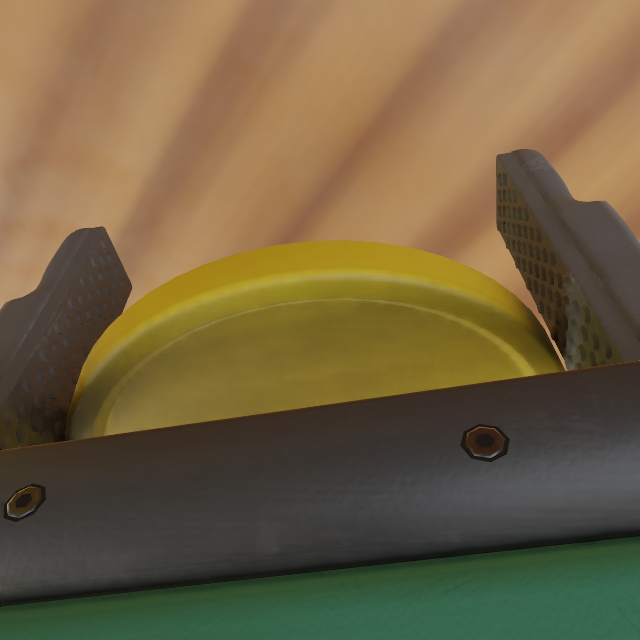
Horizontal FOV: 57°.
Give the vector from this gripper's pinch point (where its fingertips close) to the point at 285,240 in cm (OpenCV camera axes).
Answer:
(-0.9, -0.6, 7.7)

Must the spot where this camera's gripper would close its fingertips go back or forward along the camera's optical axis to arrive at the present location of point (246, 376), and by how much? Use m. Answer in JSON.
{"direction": "back", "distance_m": 0.044}

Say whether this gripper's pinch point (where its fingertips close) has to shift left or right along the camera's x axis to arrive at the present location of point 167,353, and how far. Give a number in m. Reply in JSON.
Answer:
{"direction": "left", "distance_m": 0.021}

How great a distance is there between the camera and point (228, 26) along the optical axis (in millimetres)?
180

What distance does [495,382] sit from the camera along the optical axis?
0.066 m

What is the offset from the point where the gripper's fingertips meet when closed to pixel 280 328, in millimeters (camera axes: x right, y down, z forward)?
(-2, 26, -52)

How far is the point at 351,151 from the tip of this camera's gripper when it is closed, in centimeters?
6.7

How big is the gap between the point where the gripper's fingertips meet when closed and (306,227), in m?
0.074

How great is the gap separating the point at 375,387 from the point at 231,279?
1.43 inches

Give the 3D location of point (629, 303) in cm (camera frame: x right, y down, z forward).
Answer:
(4.7, -0.3, 8.9)

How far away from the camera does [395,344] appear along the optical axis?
10.3 cm

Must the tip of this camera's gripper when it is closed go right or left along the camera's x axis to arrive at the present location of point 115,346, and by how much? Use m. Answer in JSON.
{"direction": "left", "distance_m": 0.029}

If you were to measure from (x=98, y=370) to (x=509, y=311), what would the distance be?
2.77 inches

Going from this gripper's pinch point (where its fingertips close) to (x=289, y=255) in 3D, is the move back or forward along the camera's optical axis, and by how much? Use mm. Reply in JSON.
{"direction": "back", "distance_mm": 58}

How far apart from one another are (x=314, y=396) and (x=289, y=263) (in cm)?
3.1

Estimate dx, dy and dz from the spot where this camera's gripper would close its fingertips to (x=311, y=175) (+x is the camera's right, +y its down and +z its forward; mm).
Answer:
(2, -28, 60)

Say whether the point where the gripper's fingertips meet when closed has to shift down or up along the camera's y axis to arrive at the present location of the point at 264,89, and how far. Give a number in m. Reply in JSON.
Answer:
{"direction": "up", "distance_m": 0.051}

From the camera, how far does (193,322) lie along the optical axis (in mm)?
94

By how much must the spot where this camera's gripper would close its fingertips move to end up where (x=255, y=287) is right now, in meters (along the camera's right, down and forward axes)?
(-0.005, 0.019, -0.061)

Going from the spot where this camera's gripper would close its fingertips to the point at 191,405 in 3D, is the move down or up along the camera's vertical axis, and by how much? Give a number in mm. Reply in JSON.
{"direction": "down", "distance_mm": 41}
